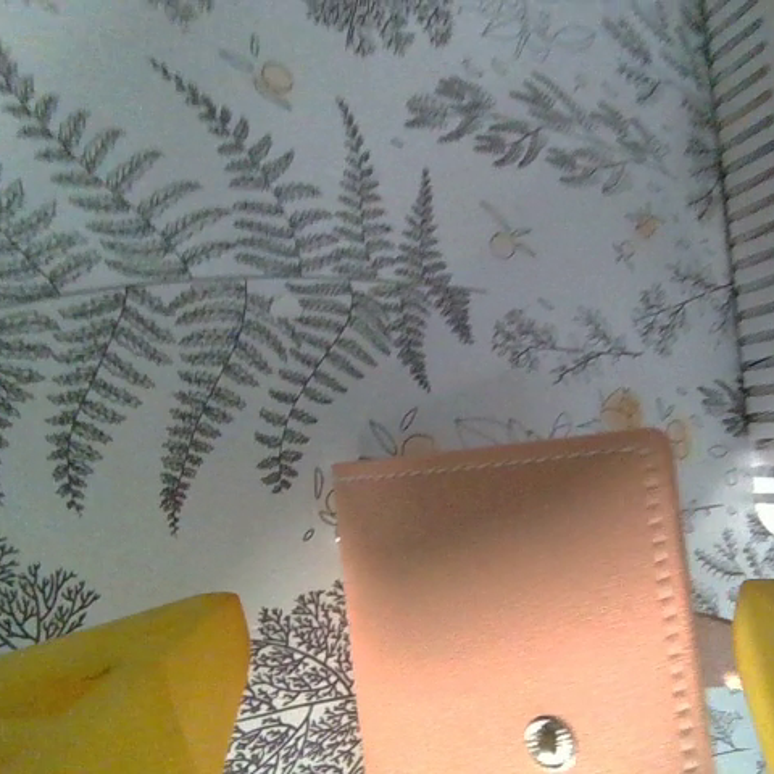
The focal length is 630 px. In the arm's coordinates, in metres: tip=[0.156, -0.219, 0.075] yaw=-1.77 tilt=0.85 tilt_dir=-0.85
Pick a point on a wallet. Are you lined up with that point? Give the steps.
Wallet: at (516, 584)
Going straight down, the gripper lands at: (440, 606)
Offset right in the picture: about 0.009 m
Offset up in the picture: about 0.004 m
Picture right, in the arm's axes = (cos(yaw), sin(yaw)) = (cos(-1.77), sin(-1.77)) = (-0.198, -0.980)
Picture up, in the arm's axes = (-sin(yaw), cos(yaw)) = (0.980, -0.198)
Move = offset right * picture right + offset up * picture up = 0.009 * (-0.198, -0.980) + 0.004 * (0.980, -0.198) = (0.002, -0.010) m
Goal = tip + move = (0.156, -0.219) + (0.002, -0.010) = (0.158, -0.229) m
Distance to move = sqrt(0.002^2 + (-0.010)^2) = 0.010 m
Lined up (within 0.02 m)? 0.010 < 0.02, so yes
